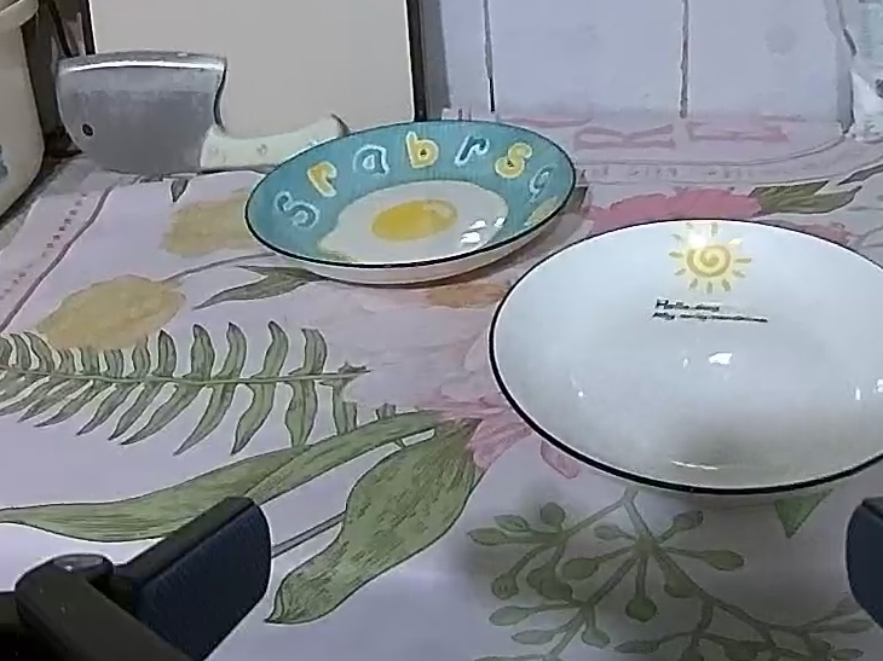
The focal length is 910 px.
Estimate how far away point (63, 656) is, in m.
0.077
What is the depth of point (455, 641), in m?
0.322
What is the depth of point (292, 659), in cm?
32.4
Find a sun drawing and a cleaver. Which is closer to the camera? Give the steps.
Sun drawing: at (709, 261), depth ≈ 47.5 cm
Cleaver: at (145, 114), depth ≈ 65.1 cm
Comparison: 47.5 < 65.1
Closer to the camera: sun drawing
